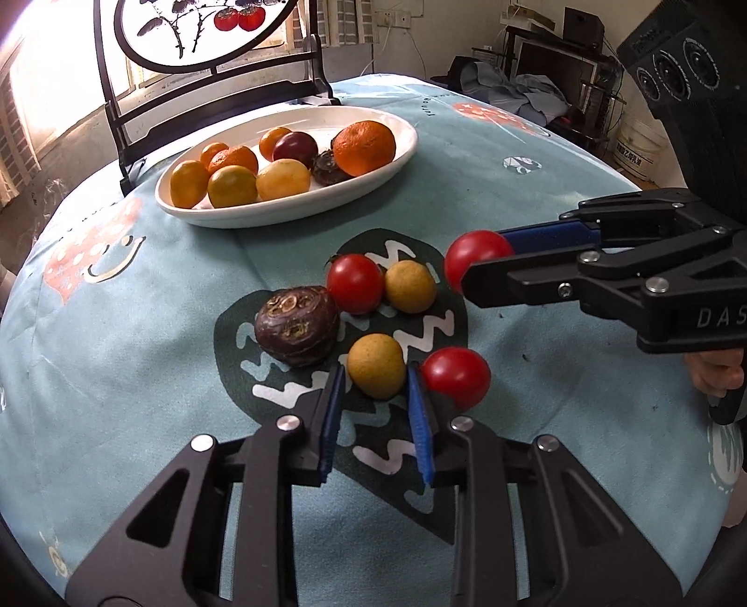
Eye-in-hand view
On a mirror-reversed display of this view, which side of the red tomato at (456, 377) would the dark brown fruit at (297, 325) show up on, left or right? right
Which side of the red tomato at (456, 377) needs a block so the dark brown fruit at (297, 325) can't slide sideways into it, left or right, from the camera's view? left
